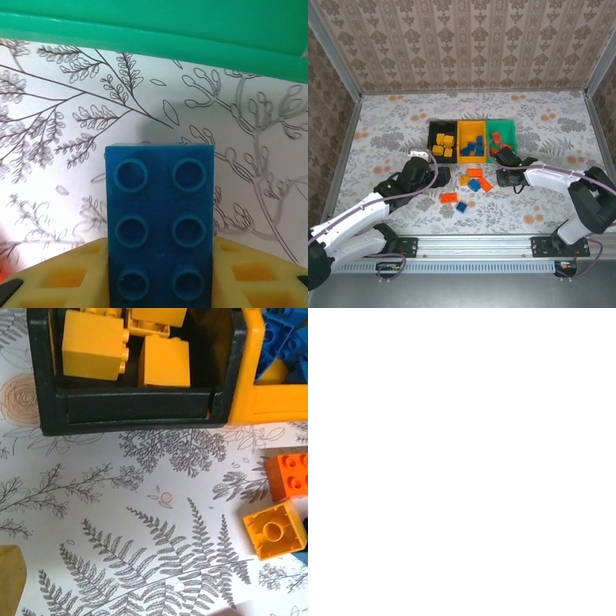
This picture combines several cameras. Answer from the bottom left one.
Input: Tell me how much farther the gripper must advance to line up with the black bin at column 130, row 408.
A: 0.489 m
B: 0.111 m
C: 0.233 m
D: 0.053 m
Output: B
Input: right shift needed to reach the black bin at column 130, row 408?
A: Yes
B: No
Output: B
